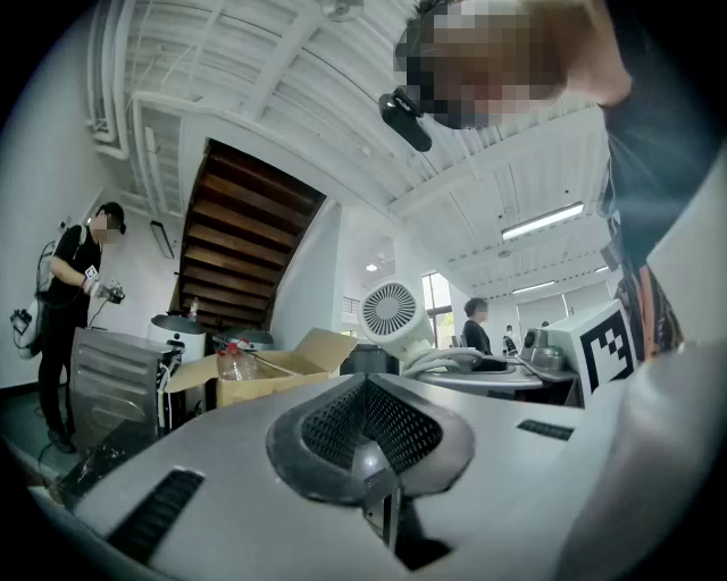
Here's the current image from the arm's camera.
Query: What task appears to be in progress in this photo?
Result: People wearing or holding equipment appear to be operating or testing hand-held gripper devices in an indoor workspace.
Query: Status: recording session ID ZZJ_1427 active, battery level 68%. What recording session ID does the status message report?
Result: The reported recording session ID is ZZJ_1427.
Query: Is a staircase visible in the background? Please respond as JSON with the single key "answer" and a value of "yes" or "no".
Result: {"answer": "yes"}
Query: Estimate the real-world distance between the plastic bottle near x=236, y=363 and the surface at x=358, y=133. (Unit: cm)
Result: Around 196cm, point to point.
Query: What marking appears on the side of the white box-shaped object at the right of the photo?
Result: A black-and-white square marker
